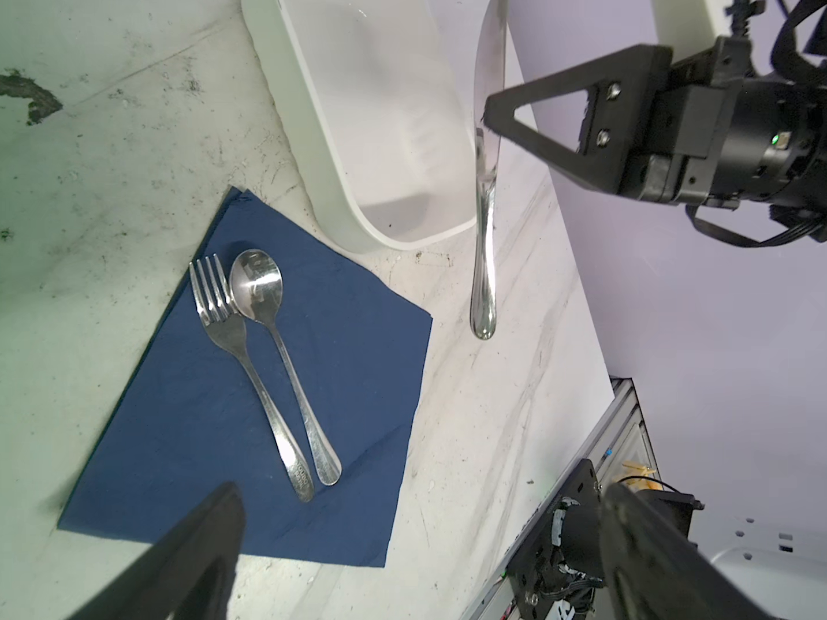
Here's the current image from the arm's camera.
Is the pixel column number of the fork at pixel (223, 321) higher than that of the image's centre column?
No.
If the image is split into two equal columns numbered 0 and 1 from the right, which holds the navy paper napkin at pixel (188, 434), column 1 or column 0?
Column 1.
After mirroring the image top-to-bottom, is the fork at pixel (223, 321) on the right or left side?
Left.
